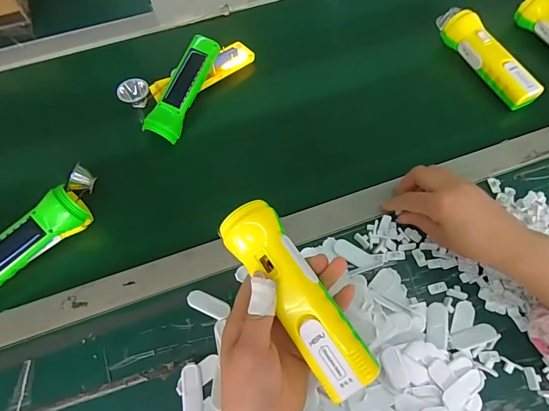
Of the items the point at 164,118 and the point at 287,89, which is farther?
the point at 287,89

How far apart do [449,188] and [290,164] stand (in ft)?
1.167

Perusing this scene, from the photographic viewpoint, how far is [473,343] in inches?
14.43

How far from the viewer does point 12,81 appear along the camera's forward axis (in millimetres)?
691

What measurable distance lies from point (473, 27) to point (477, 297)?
0.387 meters

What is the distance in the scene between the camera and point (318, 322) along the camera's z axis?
26.6 centimetres

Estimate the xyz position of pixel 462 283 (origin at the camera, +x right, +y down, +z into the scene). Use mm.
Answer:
(208, 86, 397)

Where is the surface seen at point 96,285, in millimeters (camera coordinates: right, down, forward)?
(-201, 90, 402)

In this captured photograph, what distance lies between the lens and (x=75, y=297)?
15.79 inches

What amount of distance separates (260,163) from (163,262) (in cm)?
30.4

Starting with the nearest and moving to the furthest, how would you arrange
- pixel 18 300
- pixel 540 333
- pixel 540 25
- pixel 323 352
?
pixel 323 352
pixel 540 333
pixel 18 300
pixel 540 25

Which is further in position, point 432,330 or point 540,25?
point 540,25

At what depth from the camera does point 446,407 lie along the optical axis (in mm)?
336

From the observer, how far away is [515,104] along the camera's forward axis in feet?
1.612

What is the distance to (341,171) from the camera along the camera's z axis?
26.70 inches

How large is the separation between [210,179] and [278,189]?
0.129m

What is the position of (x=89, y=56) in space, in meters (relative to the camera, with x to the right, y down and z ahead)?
(-0.344, -0.278, 0.664)

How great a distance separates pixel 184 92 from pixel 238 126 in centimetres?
16.4

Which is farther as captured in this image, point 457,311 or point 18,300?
point 18,300

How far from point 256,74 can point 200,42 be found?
0.535 ft

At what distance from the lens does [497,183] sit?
440 mm

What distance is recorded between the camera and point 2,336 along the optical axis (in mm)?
404

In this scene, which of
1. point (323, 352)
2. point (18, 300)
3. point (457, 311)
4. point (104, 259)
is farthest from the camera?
point (104, 259)
